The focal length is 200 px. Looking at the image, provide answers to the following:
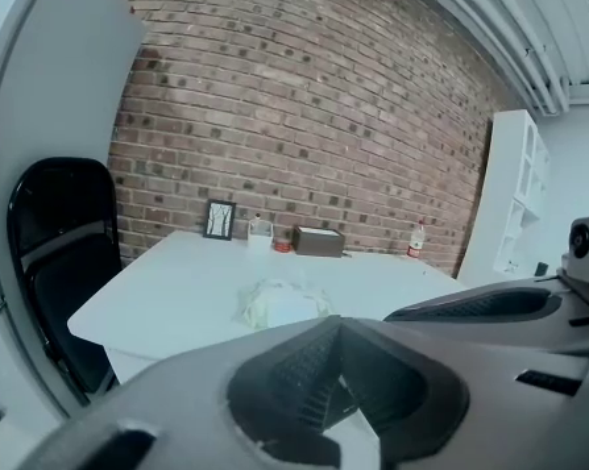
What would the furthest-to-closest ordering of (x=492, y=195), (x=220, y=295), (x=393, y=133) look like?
(x=492, y=195)
(x=393, y=133)
(x=220, y=295)

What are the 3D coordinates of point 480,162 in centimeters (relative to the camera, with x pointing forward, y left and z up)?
(100.7, -134.9, 53.2)

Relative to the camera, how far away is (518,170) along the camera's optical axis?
730 millimetres

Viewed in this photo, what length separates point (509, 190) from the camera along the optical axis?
0.80m

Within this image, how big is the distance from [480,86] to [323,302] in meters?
1.84

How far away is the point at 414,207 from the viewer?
98.5 centimetres

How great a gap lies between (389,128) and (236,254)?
89.9 cm

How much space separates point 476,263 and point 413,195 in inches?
29.24

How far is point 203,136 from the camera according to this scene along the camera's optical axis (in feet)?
2.34

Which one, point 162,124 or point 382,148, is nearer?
point 162,124

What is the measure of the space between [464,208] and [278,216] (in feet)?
4.22

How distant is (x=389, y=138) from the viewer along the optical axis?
0.84 m

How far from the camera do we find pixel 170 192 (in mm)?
749

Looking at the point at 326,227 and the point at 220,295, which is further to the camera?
the point at 326,227

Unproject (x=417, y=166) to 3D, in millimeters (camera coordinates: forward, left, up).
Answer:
(915, -663, 379)

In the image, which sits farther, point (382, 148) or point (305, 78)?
point (382, 148)

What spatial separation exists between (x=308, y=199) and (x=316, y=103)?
1.386ft

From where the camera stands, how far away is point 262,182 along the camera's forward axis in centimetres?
80.6

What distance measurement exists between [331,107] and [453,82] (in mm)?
944

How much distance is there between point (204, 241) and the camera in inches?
29.42

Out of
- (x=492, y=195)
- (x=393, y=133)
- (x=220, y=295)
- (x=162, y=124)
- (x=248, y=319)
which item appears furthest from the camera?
(x=492, y=195)

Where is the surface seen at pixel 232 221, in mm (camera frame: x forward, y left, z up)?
(804, 249, 51)

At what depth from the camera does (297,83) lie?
70.6cm
